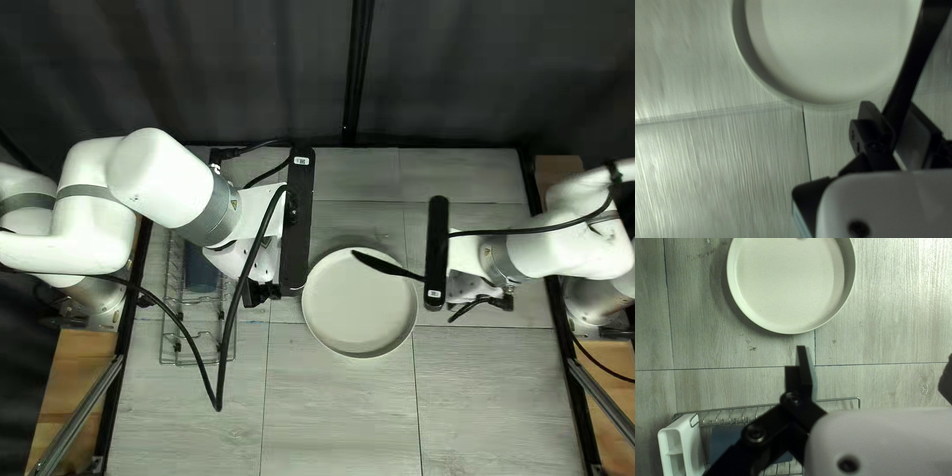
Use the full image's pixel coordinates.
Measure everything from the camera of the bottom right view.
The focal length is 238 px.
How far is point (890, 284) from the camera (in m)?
0.474
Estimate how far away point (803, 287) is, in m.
0.479
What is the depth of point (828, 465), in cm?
6.6
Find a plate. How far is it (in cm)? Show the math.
Position in the image: (790, 282)
Edge pixels: (728, 285), (852, 285)
Size in pixels = 852 - 728 = 124 px
Real size ≈ 24.2 cm
Distance from the camera = focal length · real size / size in pixels = 238 · 24.2 / 124 = 46.4 cm
